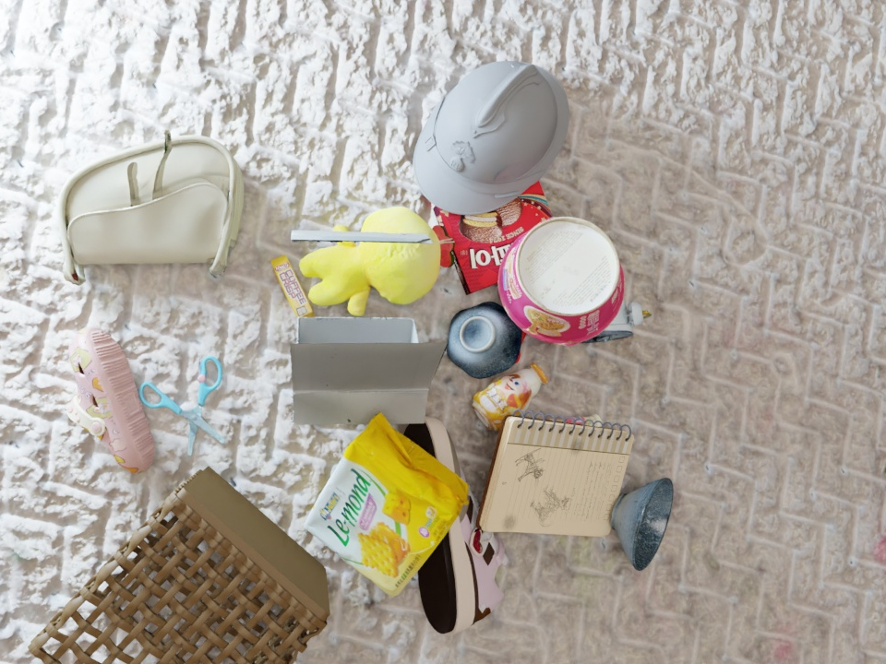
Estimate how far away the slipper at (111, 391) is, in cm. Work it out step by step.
Edges: (85, 329), (132, 472)
Physical size across the view ~ 19.1 cm
Size in the image = sqrt((132 - 85)**2 + (472 - 329)**2) = 151 px
Focal length ~ 850 px
Depth = focal length * physical size / size in the image = 850 * 19.1 / 151 = 107.5 cm
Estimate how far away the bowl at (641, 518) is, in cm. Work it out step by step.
Edges: (668, 478), (635, 569)
Physical size across the view ~ 13.8 cm
Size in the image = sqrt((668 - 635)**2 + (569 - 478)**2) = 97 px
Depth = focal length * physical size / size in the image = 850 * 13.8 / 97 = 120.9 cm
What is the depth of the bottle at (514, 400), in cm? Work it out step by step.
Edges: (478, 418), (542, 369)
Physical size across the view ~ 11.3 cm
Size in the image = sqrt((542 - 478)**2 + (418 - 369)**2) = 81 px
Depth = focal length * physical size / size in the image = 850 * 11.3 / 81 = 118.6 cm
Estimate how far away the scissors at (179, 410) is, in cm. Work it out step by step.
Edges: (139, 399), (222, 364)
Physical size across the view ~ 11.9 cm
Size in the image = sqrt((222 - 139)**2 + (399 - 364)**2) = 90 px
Depth = focal length * physical size / size in the image = 850 * 11.9 / 90 = 112.4 cm
